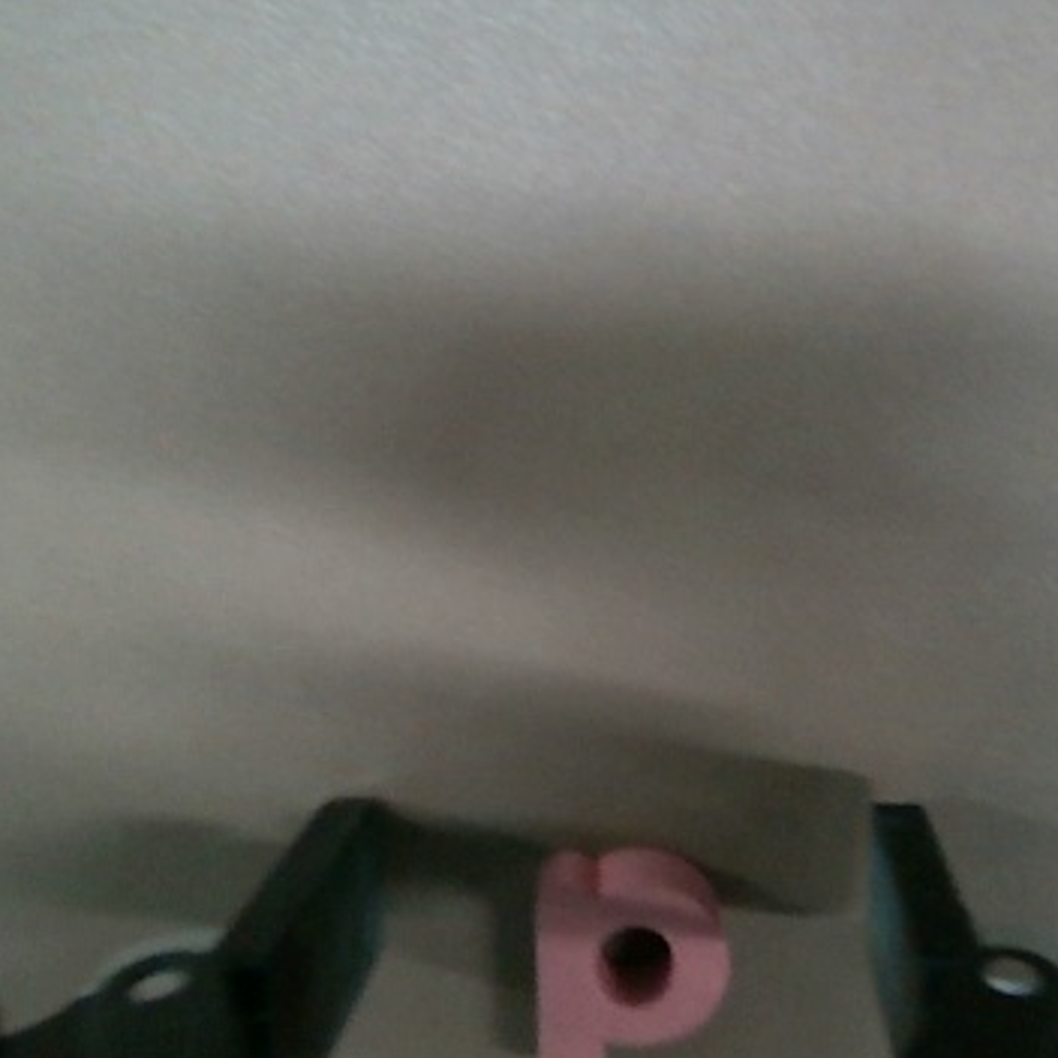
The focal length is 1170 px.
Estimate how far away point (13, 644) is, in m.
0.144
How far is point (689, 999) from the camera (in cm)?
15.5
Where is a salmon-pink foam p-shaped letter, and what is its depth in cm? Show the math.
Pixel: (635, 957)
Opposite edges: (540, 975), (729, 970)
Size in the image = sqrt((729 - 540)^2 + (975 - 970)^2) = 189 px
Real size ≈ 2.5 cm
Depth = focal length * real size / size in the image = 1170 * 2.5 / 189 = 15.5 cm
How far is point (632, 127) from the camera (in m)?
0.134
